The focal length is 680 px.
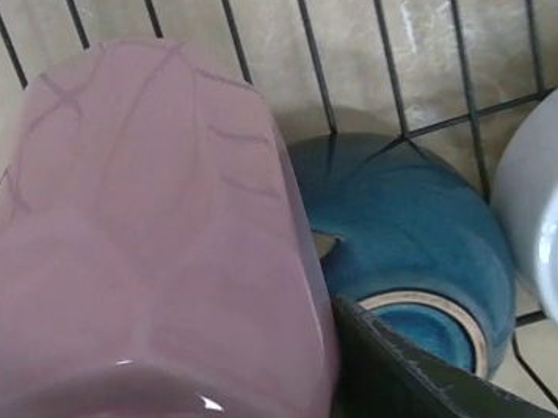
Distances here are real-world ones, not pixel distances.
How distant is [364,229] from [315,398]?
0.125 metres

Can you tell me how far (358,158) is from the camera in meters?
0.253

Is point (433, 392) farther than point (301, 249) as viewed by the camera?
No

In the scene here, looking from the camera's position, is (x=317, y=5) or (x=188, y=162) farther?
(x=317, y=5)

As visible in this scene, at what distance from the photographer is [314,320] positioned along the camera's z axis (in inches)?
4.42

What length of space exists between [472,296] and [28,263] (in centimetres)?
16.1

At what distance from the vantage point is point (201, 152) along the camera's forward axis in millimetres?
129

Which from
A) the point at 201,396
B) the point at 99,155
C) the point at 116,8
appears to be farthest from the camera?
the point at 116,8

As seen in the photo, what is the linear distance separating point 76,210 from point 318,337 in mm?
45

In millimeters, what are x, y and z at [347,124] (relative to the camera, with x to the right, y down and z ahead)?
(27, -35, 286)

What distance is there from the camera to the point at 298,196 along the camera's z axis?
148mm

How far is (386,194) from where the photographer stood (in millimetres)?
249

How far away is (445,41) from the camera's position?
281 millimetres

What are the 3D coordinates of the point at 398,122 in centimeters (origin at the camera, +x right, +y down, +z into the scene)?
(4.8, -3.6, 29.0)

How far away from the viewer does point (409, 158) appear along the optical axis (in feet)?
0.852

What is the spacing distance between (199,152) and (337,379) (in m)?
0.051

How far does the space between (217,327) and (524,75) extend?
0.231 meters

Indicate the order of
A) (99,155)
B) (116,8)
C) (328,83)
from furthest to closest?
(328,83)
(116,8)
(99,155)

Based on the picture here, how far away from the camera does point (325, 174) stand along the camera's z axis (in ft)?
0.801

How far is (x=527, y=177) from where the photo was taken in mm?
255

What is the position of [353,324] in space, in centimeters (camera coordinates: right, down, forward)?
(1.3, 2.1, 12.9)

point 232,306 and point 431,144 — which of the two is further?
point 431,144
